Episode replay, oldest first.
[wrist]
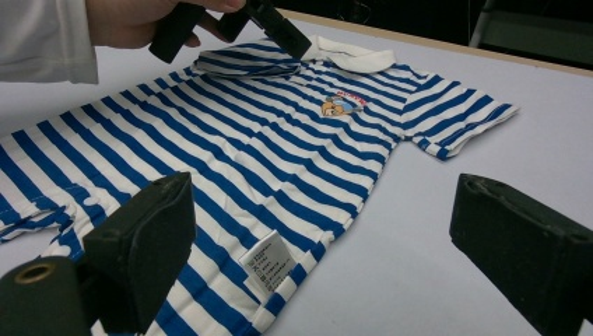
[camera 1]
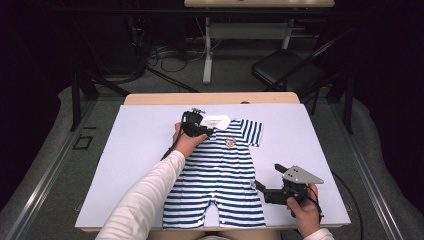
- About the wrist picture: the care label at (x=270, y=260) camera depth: 6 inches
